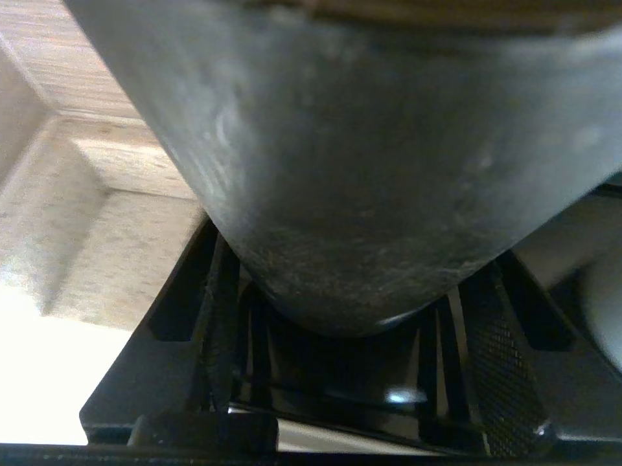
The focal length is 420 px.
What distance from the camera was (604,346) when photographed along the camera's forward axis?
0.119 metres

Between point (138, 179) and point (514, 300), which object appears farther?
point (138, 179)

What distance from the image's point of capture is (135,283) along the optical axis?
0.211 meters

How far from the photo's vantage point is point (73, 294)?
210mm

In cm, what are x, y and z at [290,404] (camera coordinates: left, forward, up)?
(0.6, 11.8, -4.9)

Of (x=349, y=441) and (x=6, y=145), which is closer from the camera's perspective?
(x=349, y=441)

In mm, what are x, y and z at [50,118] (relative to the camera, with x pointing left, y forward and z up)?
(131, 209, 57)

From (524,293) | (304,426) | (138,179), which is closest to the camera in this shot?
(524,293)

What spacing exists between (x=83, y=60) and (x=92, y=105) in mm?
26

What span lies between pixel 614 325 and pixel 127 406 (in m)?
0.122

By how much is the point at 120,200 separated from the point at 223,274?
0.167 meters

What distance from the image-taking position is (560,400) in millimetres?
70

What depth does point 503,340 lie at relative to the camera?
86 millimetres

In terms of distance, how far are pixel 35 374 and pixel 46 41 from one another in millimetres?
147

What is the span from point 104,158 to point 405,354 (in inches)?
7.09

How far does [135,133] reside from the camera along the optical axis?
8.14 inches

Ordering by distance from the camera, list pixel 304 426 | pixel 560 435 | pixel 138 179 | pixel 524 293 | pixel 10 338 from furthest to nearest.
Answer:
pixel 138 179, pixel 10 338, pixel 304 426, pixel 524 293, pixel 560 435

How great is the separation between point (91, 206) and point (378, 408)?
190 mm

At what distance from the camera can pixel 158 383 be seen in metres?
0.073

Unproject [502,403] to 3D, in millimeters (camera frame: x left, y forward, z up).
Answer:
(-39, 85, -35)

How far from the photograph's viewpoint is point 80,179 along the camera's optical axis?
218 mm

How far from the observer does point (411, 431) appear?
0.111 metres

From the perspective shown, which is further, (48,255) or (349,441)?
(48,255)
